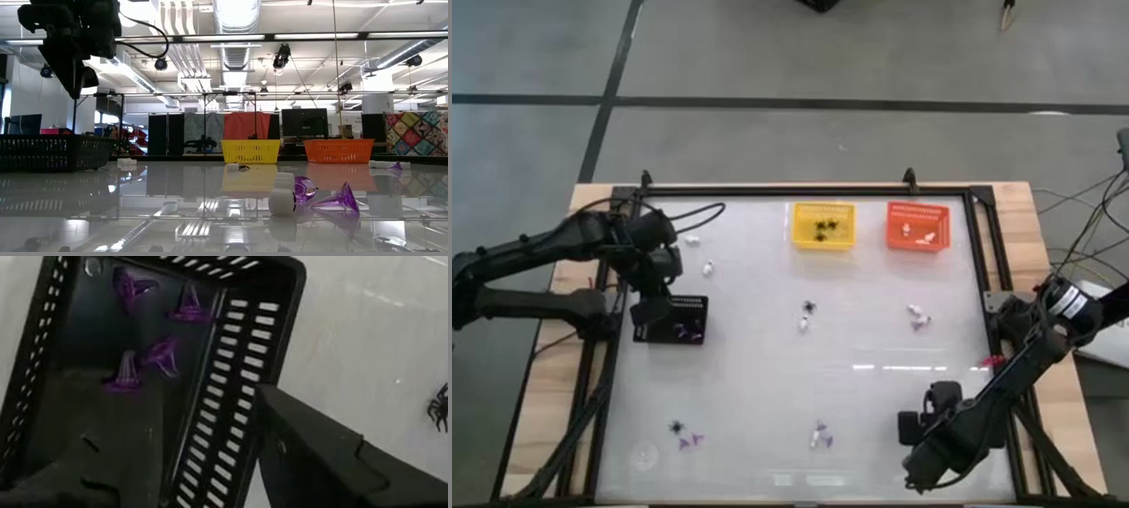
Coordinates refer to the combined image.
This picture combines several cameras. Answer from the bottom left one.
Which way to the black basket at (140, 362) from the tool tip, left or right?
Left, I think.
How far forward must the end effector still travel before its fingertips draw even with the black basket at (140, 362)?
Around 11.4 centimetres forward.
